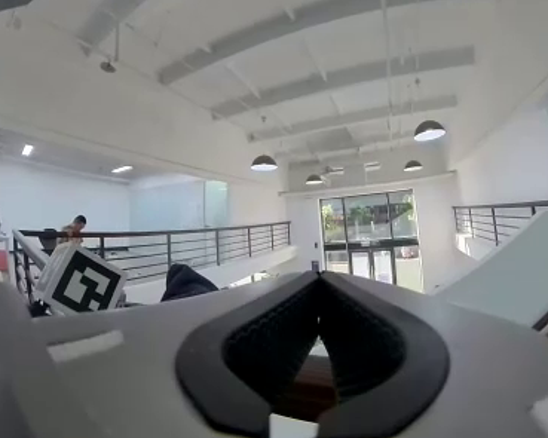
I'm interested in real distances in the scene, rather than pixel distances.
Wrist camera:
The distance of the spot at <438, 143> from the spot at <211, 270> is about 6.18 metres.
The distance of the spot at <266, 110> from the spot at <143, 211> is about 4.76 metres.
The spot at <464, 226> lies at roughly 4.39 metres from the camera.
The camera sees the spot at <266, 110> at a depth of 3.97 metres.
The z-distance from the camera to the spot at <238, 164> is 5.07 metres.
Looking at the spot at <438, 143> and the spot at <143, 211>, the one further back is the spot at <143, 211>.
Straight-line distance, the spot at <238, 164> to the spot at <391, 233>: 4.60 metres.
